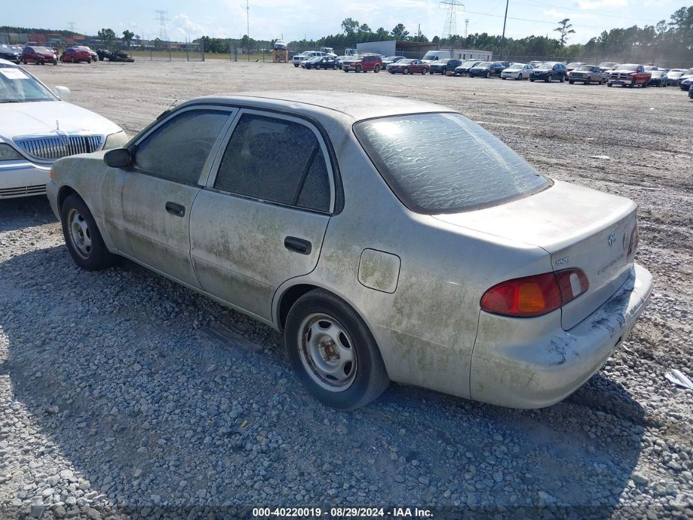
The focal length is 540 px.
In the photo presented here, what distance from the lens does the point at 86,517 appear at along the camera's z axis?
8.10 ft

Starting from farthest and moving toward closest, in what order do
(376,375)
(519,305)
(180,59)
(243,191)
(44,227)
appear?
(180,59)
(44,227)
(243,191)
(376,375)
(519,305)

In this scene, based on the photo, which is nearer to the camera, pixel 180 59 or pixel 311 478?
pixel 311 478

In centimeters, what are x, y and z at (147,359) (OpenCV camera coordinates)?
(-134, 67, 366)

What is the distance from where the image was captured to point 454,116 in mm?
3828

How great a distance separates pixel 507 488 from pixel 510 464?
6.9 inches

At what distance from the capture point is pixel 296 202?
3.16 meters

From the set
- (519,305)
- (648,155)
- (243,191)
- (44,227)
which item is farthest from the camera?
(648,155)

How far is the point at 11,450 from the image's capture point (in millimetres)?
2840

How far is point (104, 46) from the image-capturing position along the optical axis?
2680 inches

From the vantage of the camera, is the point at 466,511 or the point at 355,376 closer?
the point at 466,511

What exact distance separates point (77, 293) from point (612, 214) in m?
4.09

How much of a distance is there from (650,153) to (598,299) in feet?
32.4

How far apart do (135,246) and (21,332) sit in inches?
39.4

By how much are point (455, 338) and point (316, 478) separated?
98 centimetres

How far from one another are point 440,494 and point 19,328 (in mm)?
3245

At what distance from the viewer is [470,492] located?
2.61m

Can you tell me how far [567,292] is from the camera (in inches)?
101

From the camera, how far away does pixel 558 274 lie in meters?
2.52

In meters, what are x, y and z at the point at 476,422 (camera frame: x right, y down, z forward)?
(0.74, 0.92, 3.10)

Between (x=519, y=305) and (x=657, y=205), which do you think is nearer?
(x=519, y=305)

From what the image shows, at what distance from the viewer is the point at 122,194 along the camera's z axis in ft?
14.0

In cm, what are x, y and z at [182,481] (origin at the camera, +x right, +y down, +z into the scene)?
(-80, 108, 266)
